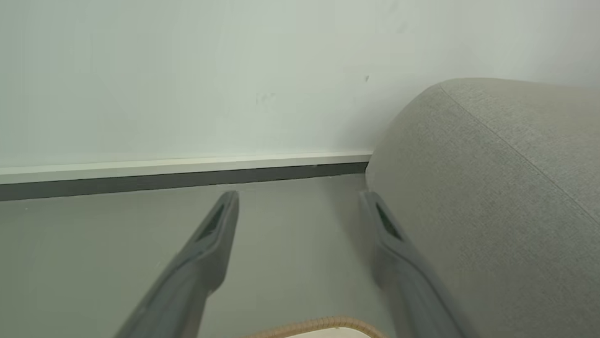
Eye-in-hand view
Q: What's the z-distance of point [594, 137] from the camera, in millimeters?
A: Around 369 millimeters.
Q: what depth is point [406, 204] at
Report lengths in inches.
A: Around 19 inches.
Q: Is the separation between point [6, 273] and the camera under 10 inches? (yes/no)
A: No.
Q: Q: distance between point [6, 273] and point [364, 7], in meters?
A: Around 0.67 meters.
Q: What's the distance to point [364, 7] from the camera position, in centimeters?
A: Around 48 centimeters.
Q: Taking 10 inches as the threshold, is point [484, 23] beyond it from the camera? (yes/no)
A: Yes.
